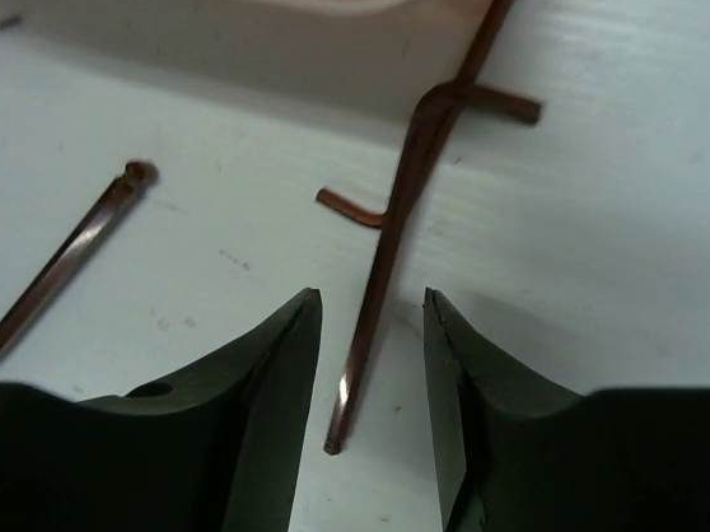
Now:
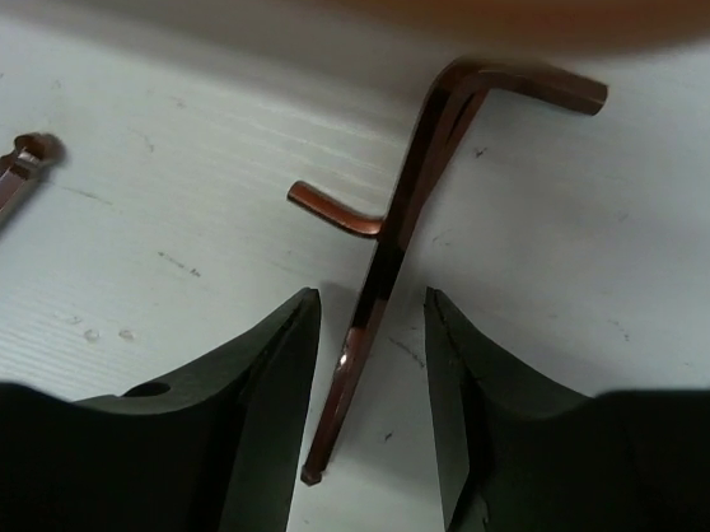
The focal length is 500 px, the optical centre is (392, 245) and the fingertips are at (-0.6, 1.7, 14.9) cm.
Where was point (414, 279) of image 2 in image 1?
[412, 263]
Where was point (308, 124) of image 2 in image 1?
[332, 145]
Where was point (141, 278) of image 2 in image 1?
[205, 272]
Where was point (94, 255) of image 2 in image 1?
[172, 255]
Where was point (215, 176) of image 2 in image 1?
[264, 187]
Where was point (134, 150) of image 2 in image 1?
[207, 171]
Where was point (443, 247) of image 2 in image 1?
[435, 235]
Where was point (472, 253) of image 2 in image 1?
[456, 239]
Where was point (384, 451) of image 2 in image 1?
[395, 426]
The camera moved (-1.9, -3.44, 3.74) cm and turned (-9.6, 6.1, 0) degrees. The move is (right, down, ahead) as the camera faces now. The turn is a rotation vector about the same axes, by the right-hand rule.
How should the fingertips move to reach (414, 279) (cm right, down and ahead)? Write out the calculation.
Match in image 1: (412, 263)
Lens distortion: small
Without the rotation = (412, 263) rotated by (9.6, -6.1, 0) degrees = (359, 179)
Parallax in y = 179 - 279 = -100 px
Pixels from centre = 179 - 245 = -66 px
Depth = (focal length × move down - pixels from centre × move ahead) / parallax = (500 × (-3.44) - (-66) × 3.74) / (-100) = (-1720 - (-246.84)) / (-100) = -1473.16 / (-100) = 14.7 cm
Right of the camera = (x - centre x) × depth / focal length = (414 - 392) × 14.7 / 500 = 0.6 cm
Down from the camera = (y - centre y) × depth / focal length = (279 - 245) × 14.7 / 500 = 1.0 cm
From the fingertips = (right, down, depth) - fingertips = (0.6, 1.0, 14.7) - (-0.6, 1.7, 14.9) = (1.2, -0.7, -0.2) cm
Would closing now pinch that exact spot? yes
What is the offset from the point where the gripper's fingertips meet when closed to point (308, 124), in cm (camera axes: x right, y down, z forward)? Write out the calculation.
Match in image 1: (332, 145)
Lens distortion: small
Without the rotation = (332, 145) rotated by (9.6, -6.1, 0) degrees = (273, 51)
Parallax in y = 51 - 124 = -73 px
Pixels from centre = 51 - 245 = -194 px
Depth = (focal length × move down - pixels from centre × move ahead) / parallax = (500 × (-3.44) - (-194) × 3.74) / (-73) = (-1720 - (-725.56)) / (-73) = -994.44 / (-73) = 13.6 cm
Right of the camera = (x - centre x) × depth / focal length = (308 - 392) × 13.6 / 500 = -2.3 cm
Down from the camera = (y - centre y) × depth / focal length = (124 - 245) × 13.6 / 500 = -3.3 cm
From the fingertips = (right, down, depth) - fingertips = (-2.3, -3.3, 13.6) - (-0.6, 1.7, 14.9) = (-1.7, -5.0, -1.3) cm
Would closing now pinch that exact spot? no
